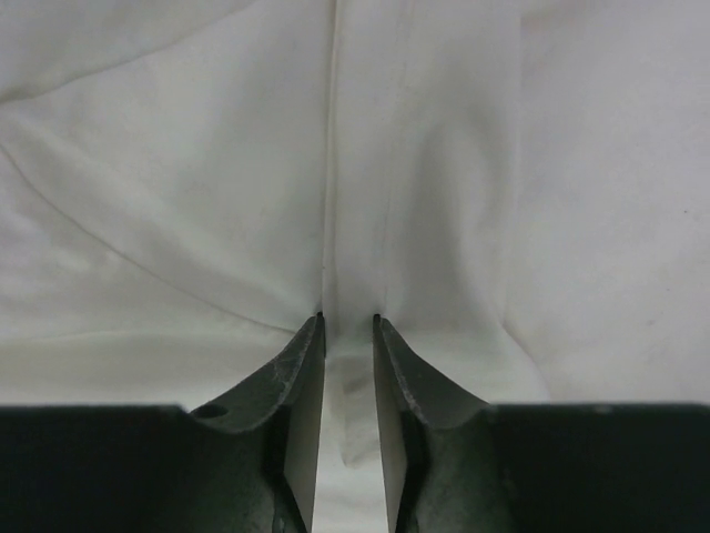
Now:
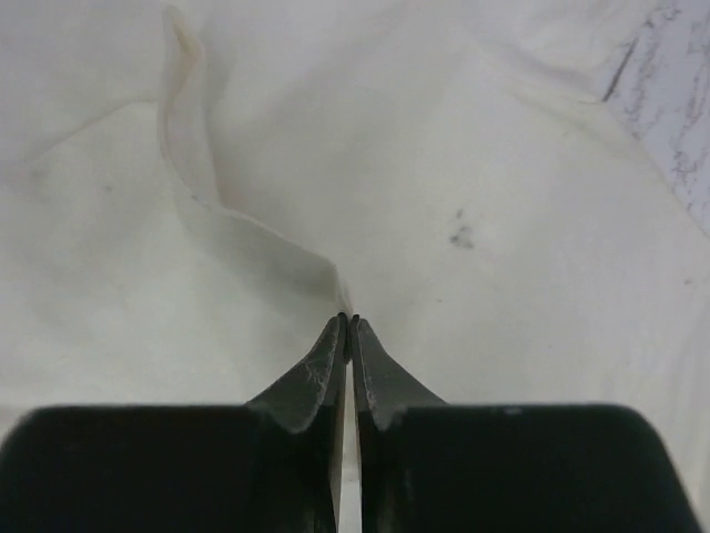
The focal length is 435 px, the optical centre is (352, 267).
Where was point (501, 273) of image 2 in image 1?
out of view
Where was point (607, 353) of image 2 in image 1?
out of view
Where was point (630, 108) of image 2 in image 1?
out of view
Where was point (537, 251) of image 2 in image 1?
out of view
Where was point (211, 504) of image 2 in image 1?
on the gripper
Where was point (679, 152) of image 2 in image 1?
out of view
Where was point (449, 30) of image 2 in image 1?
out of view
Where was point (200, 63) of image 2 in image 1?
out of view
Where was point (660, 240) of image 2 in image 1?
out of view
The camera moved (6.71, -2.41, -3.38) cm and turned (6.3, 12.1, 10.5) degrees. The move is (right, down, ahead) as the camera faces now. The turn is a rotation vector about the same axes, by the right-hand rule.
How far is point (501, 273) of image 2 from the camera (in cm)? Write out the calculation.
In image 1: out of view, so can't triangulate
Depth by eye ~ 24.3 cm
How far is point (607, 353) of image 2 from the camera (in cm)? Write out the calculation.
In image 1: out of view, so can't triangulate
Depth by eye ~ 29.5 cm
